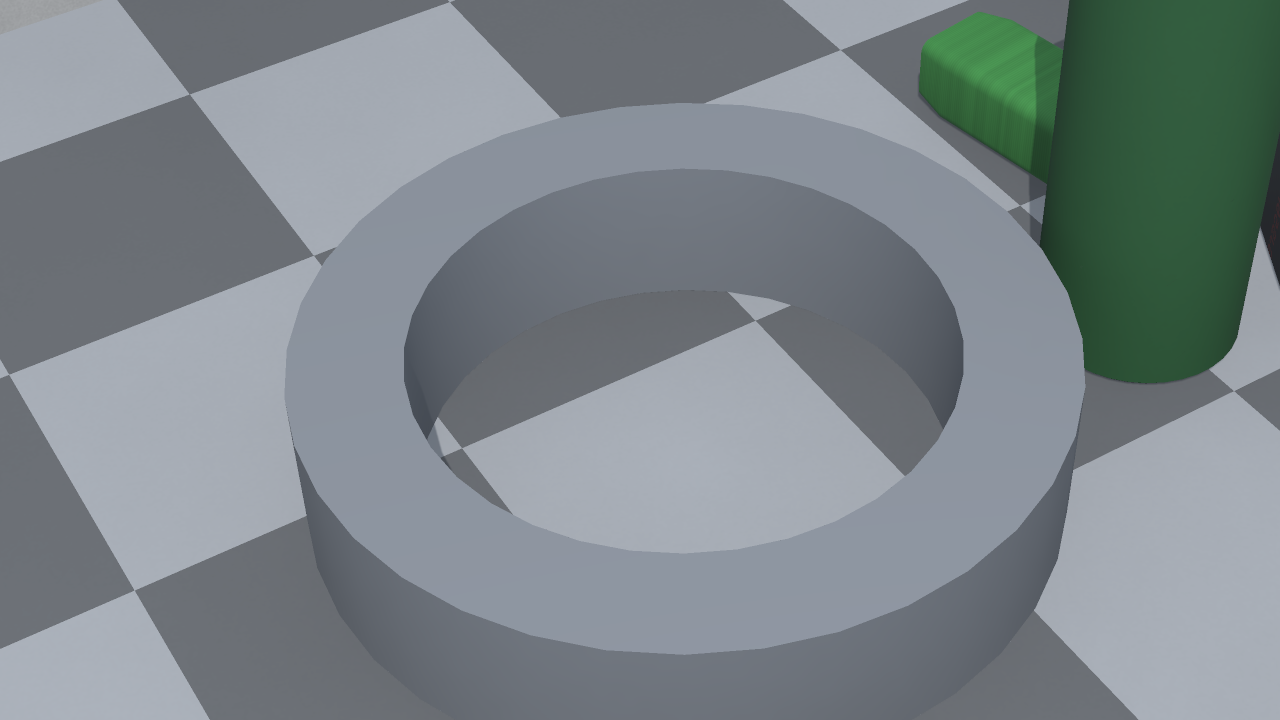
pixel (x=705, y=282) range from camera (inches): 13.9
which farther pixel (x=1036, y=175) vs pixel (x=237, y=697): pixel (x=1036, y=175)
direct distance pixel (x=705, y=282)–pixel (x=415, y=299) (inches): 2.1
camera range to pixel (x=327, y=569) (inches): 12.0
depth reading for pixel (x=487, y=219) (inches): 13.0
